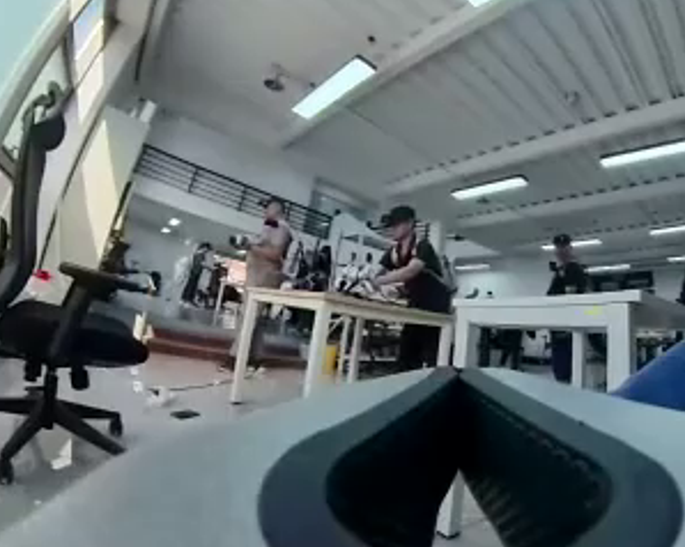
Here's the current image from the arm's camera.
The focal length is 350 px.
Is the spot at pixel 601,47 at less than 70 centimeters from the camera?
no
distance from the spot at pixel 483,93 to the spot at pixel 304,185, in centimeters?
around 298.7 centimeters
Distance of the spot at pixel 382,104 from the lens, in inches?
around 132.4 inches
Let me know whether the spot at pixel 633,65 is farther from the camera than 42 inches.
yes
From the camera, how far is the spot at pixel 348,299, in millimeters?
around 1705 millimeters
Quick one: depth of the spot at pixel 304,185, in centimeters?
around 507.2 centimeters
